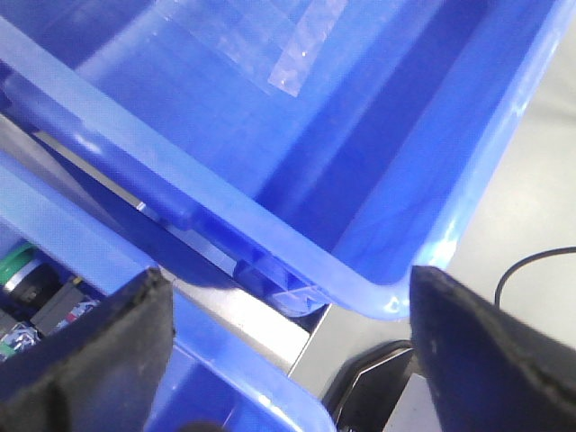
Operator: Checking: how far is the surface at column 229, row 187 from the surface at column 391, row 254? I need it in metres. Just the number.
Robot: 0.102
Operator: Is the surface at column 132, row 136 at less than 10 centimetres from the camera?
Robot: no
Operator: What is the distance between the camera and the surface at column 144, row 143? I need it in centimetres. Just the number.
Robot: 19.2
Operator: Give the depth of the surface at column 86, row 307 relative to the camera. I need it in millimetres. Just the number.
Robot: 286
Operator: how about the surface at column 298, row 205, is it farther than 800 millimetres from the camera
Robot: no
